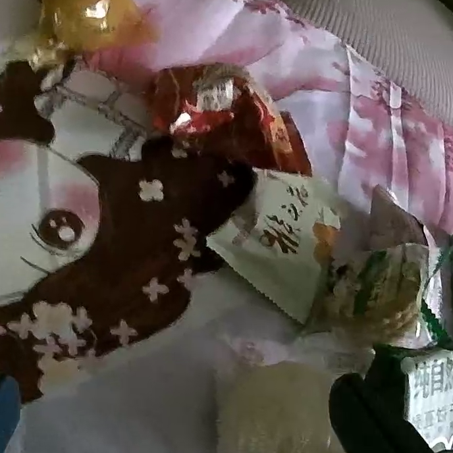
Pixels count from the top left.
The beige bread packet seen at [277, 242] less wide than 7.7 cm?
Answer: Yes.
